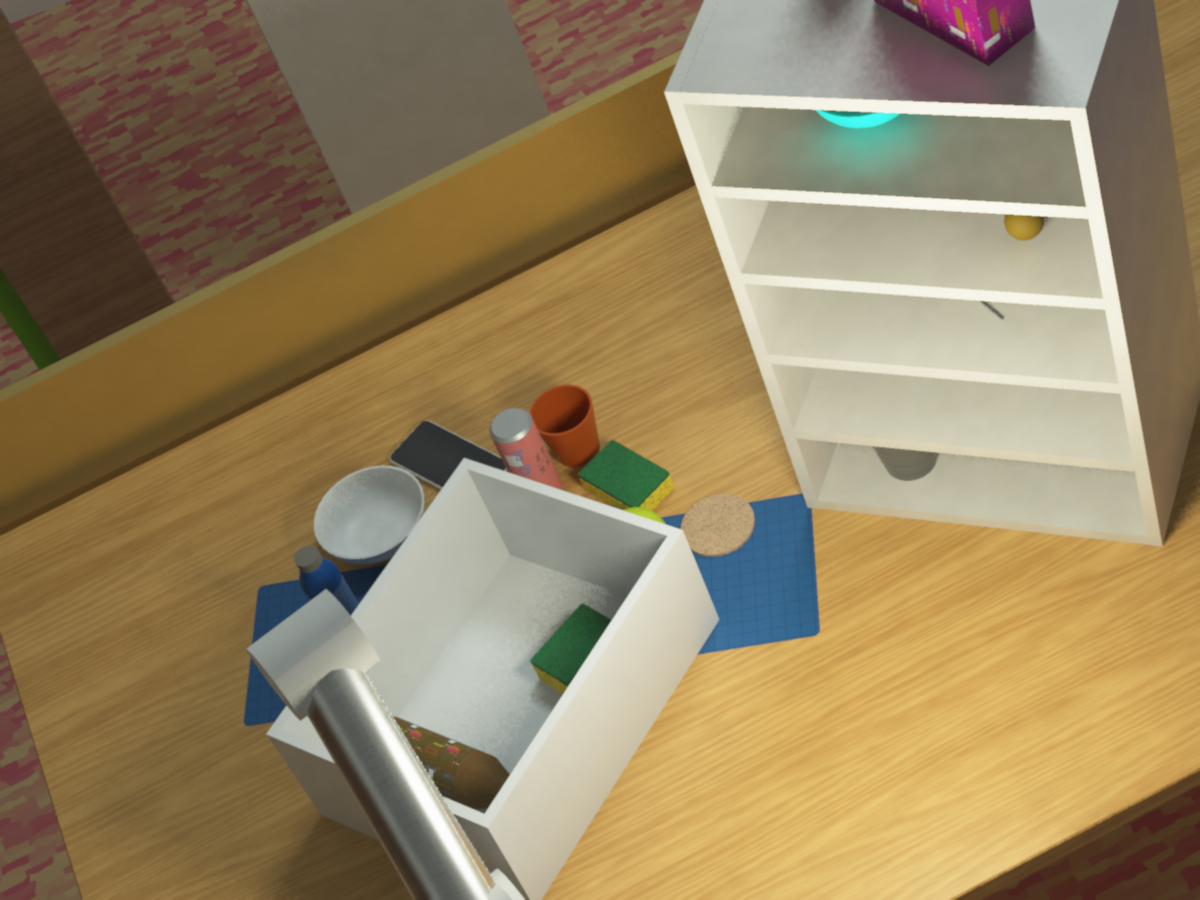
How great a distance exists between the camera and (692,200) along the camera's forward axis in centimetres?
332.1

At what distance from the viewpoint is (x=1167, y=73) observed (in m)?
3.231

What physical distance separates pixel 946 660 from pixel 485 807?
0.527 metres

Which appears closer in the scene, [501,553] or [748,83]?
[748,83]

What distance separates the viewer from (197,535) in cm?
318.5

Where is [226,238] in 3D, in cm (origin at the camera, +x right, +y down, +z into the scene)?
(-71.5, -40.5, 486.6)

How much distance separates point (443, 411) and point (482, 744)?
517mm

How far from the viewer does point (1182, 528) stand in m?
2.789

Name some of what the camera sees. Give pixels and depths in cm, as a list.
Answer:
- bowl (369, 514): 312.2 cm
- coaster (718, 525): 296.3 cm

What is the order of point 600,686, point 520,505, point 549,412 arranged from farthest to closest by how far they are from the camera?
point 549,412
point 520,505
point 600,686

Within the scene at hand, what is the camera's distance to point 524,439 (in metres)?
2.965

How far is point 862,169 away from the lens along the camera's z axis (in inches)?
98.55

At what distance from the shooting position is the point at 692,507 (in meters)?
2.991

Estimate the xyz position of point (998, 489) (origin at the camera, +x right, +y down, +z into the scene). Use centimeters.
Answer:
(45.0, 4.5, 287.1)

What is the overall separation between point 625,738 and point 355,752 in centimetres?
62.0

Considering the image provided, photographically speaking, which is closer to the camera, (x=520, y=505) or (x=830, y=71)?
(x=830, y=71)

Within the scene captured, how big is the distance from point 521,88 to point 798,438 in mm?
1741

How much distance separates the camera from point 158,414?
3288 millimetres
